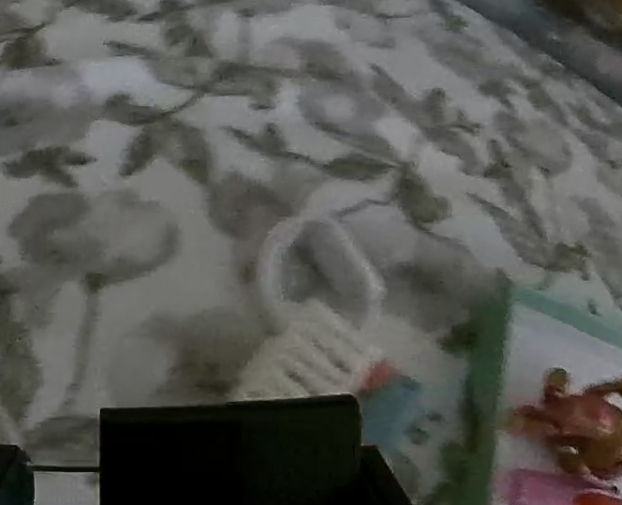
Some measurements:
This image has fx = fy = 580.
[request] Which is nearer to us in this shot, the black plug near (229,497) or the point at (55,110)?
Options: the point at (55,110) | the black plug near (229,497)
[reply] the black plug near (229,497)
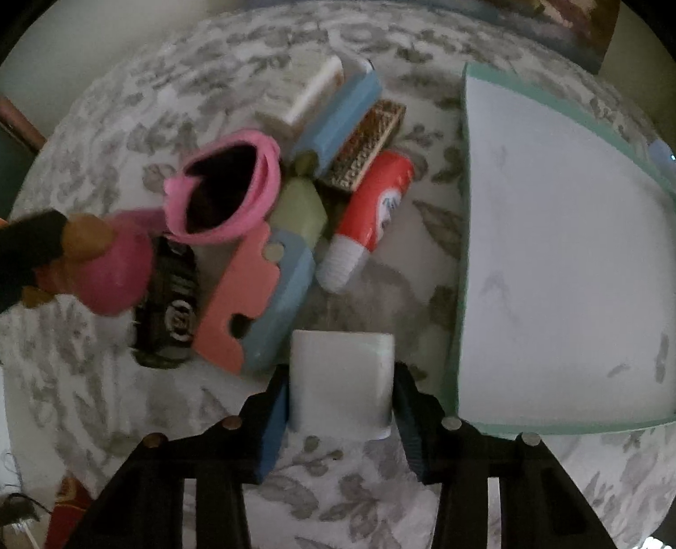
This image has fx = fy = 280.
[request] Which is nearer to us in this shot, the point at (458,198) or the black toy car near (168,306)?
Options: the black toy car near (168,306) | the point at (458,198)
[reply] the black toy car near (168,306)
